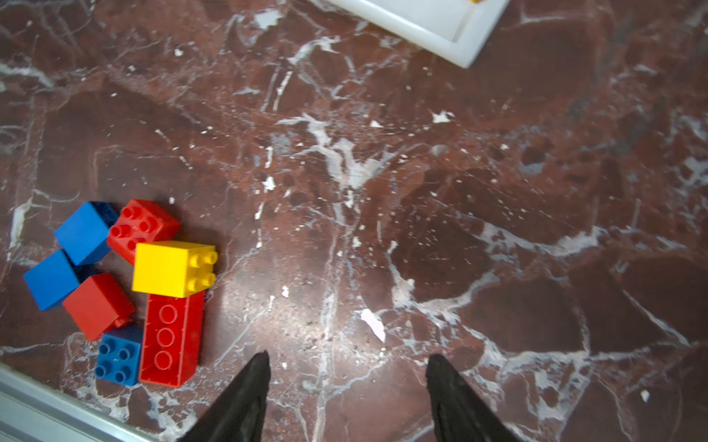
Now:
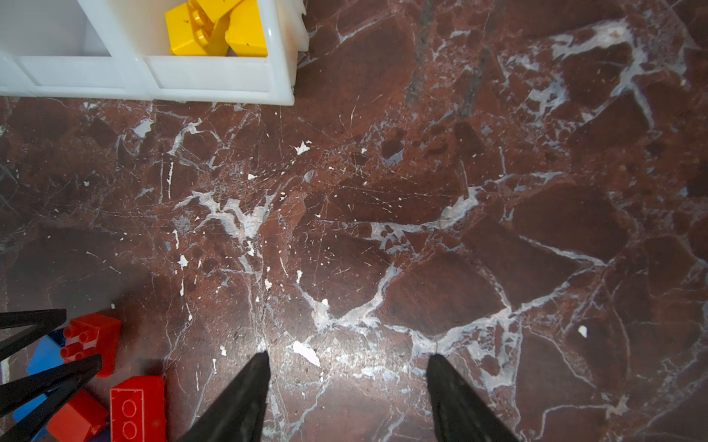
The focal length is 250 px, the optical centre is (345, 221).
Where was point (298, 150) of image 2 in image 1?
[435, 118]
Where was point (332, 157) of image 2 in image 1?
[470, 140]
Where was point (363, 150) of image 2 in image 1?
[504, 147]
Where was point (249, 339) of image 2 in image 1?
[317, 290]
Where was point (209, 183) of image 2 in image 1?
[325, 113]
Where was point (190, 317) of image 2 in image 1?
[259, 245]
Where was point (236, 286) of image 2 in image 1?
[321, 232]
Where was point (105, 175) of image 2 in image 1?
[204, 53]
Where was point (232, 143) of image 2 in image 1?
[366, 80]
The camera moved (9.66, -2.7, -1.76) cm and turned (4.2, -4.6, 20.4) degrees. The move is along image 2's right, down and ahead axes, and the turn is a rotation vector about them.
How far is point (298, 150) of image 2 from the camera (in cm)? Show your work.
Match in image 1: (435, 118)
Lens distortion: small
Corrected for the turn = (435, 118) rotated by (-4.2, 4.6, -20.4) degrees = (416, 108)
Shift in x = 416 - 298 = 118 px
Pixels from centre = 416 - 345 = 71 px
Depth = (focal length * move right - pixels from centre * move ahead) / shift = (250 * 9.66 - 71 * (-1.76)) / 118 = (2415 - (-124.96)) / 118 = 2539.96 / 118 = 21.5 cm
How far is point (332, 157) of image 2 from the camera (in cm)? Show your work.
Match in image 1: (470, 140)
Lens distortion: small
Corrected for the turn = (470, 140) rotated by (-4.2, 4.6, -20.4) degrees = (458, 115)
Shift in x = 458 - 332 = 126 px
Pixels from centre = 458 - 345 = 113 px
Depth = (focal length * move right - pixels from centre * move ahead) / shift = (250 * 9.66 - 113 * (-1.76)) / 126 = (2415 - (-198.88)) / 126 = 2613.88 / 126 = 20.7 cm
